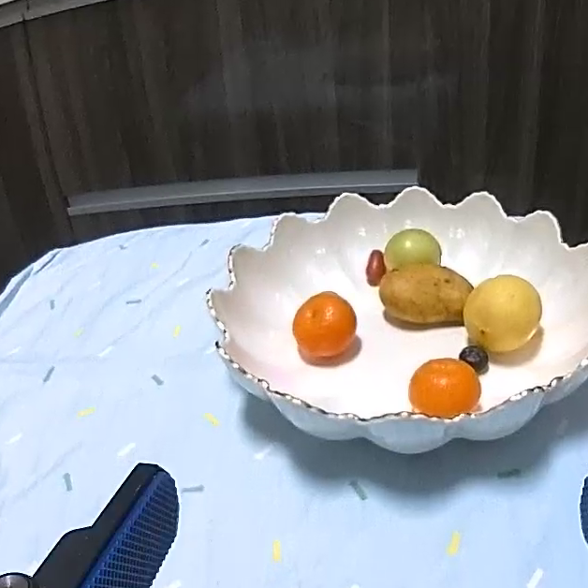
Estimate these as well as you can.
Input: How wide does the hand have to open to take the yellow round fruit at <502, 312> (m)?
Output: 0.057
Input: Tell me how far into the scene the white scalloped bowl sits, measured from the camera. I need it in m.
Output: 0.388
